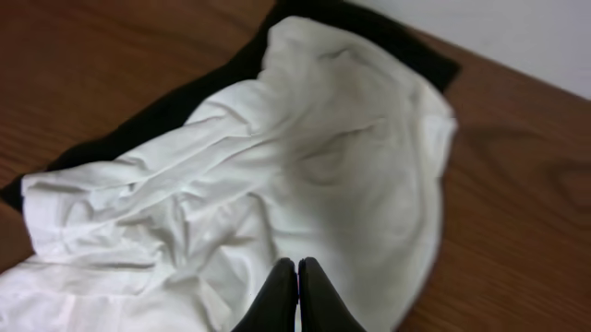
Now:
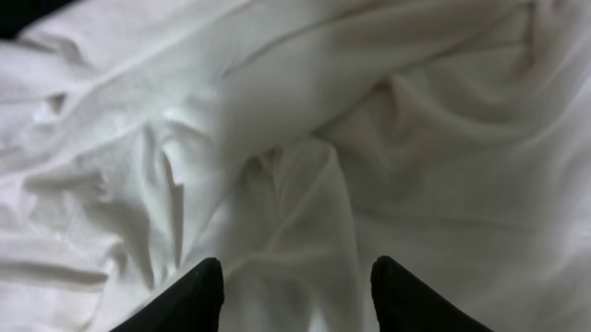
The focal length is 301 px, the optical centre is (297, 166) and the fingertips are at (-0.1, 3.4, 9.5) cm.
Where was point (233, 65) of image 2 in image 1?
[213, 166]
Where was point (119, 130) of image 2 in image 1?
[161, 197]
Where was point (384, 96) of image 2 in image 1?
[280, 177]
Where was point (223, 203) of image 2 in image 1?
[208, 229]
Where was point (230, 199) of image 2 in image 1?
[211, 227]
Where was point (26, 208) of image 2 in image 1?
[118, 234]
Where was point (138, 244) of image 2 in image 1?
[169, 247]
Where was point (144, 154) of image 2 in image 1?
[172, 207]
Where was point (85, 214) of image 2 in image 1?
[148, 233]
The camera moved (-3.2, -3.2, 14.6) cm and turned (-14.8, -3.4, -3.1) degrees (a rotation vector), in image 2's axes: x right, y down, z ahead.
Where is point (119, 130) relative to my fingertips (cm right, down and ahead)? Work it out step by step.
Match in image 1: (161, 197)
Lens distortion: small
Without the rotation = (161, 197) rotated by (14.8, 3.4, 3.1) degrees = (181, 112)
Parallax in x = 181 - 119 = 62 px
Pixels from centre = 181 - 297 = -116 px
Depth = (focal length * move right - pixels from centre * move ahead) / parallax = (301 * (-3.2) - (-116) * 14.6) / 62 = (-963.2 - (-1693.6)) / 62 = 730.4 / 62 = 11.8 cm
Right of the camera = (x - centre x) * depth / focal length = (119 - 297) * 11.8 / 301 = -7.0 cm
Down from the camera = (y - centre y) * depth / focal length = (130 - 166) * 11.8 / 301 = -1.4 cm
From the fingertips = (right, down, depth) - fingertips = (-7.0, -1.4, 11.8) - (-0.1, 3.4, 9.5) = (-6.9, -4.8, 2.3) cm
Between the fingers? no
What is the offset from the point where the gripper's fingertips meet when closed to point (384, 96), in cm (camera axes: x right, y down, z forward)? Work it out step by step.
Match in image 1: (280, 177)
Lens distortion: small
Without the rotation = (280, 177) rotated by (14.8, 3.4, 3.1) degrees = (299, 98)
Parallax in x = 299 - 384 = -85 px
Pixels from centre = 299 - 297 = 2 px
Depth = (focal length * move right - pixels from centre * move ahead) / parallax = (301 * (-3.2) - 2 * 14.6) / (-85) = (-963.2 - 29.2) / (-85) = -992.4 / (-85) = 11.7 cm
Right of the camera = (x - centre x) * depth / focal length = (384 - 297) * 11.7 / 301 = 3.4 cm
Down from the camera = (y - centre y) * depth / focal length = (96 - 166) * 11.7 / 301 = -2.7 cm
From the fingertips = (right, down, depth) - fingertips = (3.4, -2.7, 11.7) - (-0.1, 3.4, 9.5) = (3.5, -6.1, 2.2) cm
Between the fingers? no
